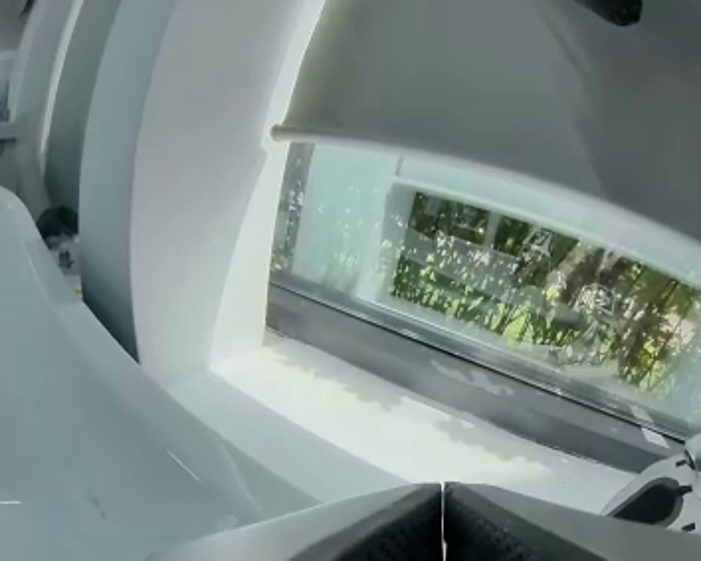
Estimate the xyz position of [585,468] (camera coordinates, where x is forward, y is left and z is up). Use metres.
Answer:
(0.260, -0.300, -0.246)

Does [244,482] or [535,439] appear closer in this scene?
[244,482]

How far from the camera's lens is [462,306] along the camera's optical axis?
65.6 centimetres

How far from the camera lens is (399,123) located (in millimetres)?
307

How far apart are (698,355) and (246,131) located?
0.892m

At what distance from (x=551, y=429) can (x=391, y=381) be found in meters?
0.250

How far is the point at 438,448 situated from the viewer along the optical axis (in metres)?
0.307

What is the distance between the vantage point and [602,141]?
20.0cm

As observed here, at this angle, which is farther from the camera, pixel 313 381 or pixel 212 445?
pixel 313 381

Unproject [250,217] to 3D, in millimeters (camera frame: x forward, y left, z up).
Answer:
(426, 137, 87)

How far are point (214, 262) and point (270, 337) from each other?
184 mm

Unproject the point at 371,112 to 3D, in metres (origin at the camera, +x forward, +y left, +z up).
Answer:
(0.325, -0.015, 0.186)

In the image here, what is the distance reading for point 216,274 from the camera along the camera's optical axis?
40.5cm

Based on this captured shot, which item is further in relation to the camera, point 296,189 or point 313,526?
point 296,189

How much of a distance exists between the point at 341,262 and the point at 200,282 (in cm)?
37.9

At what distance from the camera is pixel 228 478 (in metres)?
0.244

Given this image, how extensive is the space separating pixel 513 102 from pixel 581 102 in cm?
6.3

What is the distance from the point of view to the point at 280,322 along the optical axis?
0.556 meters

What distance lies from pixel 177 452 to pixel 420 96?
42.8cm

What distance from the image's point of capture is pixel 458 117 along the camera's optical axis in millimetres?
273

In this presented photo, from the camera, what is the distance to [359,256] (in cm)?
71.8

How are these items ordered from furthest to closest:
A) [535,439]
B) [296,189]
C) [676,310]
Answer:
[296,189]
[676,310]
[535,439]

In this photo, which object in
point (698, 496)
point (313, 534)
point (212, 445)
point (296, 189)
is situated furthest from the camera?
point (296, 189)
